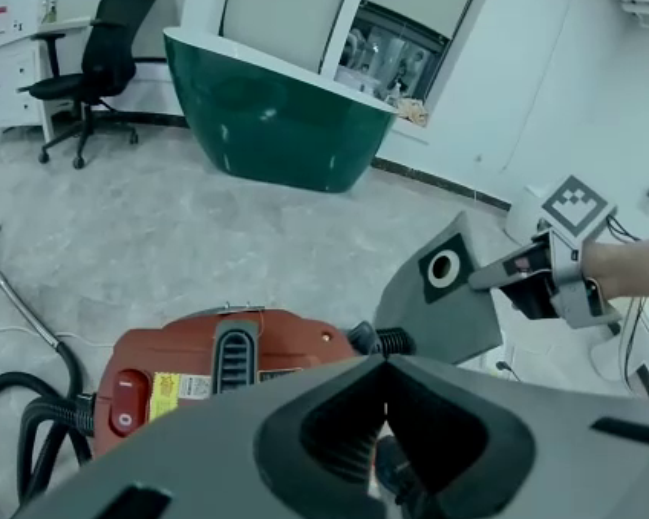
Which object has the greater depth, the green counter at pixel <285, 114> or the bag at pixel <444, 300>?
the green counter
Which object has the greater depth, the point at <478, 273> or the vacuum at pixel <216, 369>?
the point at <478, 273>
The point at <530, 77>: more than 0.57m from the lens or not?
yes
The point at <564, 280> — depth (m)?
~0.148m
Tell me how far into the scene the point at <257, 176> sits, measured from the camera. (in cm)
~118.2cm
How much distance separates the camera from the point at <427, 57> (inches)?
~49.6in
